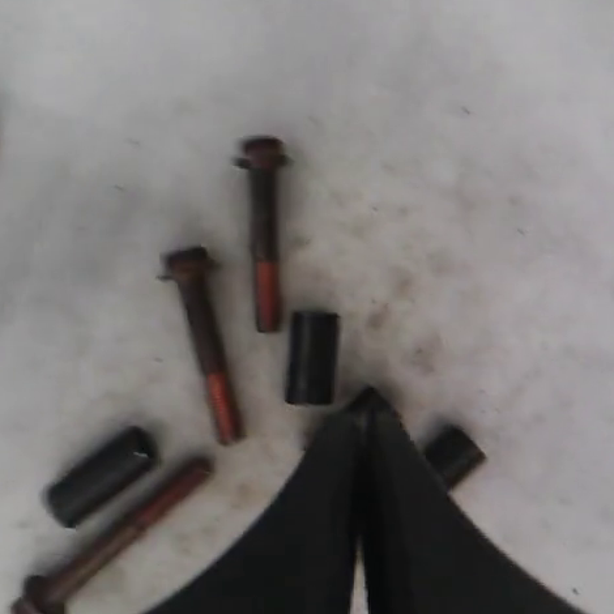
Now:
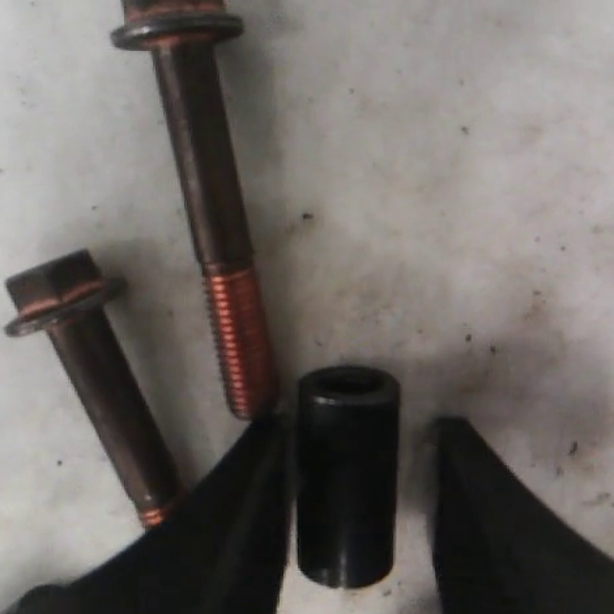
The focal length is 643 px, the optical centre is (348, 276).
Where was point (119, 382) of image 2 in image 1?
[202, 306]
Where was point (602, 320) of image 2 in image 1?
[429, 295]
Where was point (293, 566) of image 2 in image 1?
[274, 420]
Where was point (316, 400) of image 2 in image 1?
[300, 315]
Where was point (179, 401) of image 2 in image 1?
[223, 327]
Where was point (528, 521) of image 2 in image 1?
on the gripper
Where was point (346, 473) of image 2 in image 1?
[313, 350]
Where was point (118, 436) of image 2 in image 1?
[198, 334]
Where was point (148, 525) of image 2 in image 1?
[206, 383]
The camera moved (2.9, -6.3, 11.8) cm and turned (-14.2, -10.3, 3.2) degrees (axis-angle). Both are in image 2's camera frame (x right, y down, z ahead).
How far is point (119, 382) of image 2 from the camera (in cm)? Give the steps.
In image 1: (202, 306)
Lens distortion: small
Without the rotation = (202, 306) rotated by (14.2, 10.3, -3.2) degrees = (316, 151)
Shift in y = 151 - 382 = -231 px
Pixels from centre = 151 - 276 = -125 px
Depth = (focal length * move down - pixels from centre * move ahead) / shift = (643 * (-6.3) - (-125) * 11.8) / (-231) = (-4050.9 - (-1475)) / (-231) = -2575.9 / (-231) = 11.2 cm
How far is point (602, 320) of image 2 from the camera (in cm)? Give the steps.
In image 1: (429, 295)
Lens distortion: small
Without the rotation = (429, 295) rotated by (14.2, 10.3, -3.2) degrees = (551, 122)
Shift in y = 122 - 320 = -198 px
Pixels from centre = 122 - 276 = -154 px
Depth = (focal length * move down - pixels from centre * move ahead) / shift = (643 * (-6.3) - (-154) * 11.8) / (-198) = (-4050.9 - (-1817.2)) / (-198) = -2233.7 / (-198) = 11.3 cm
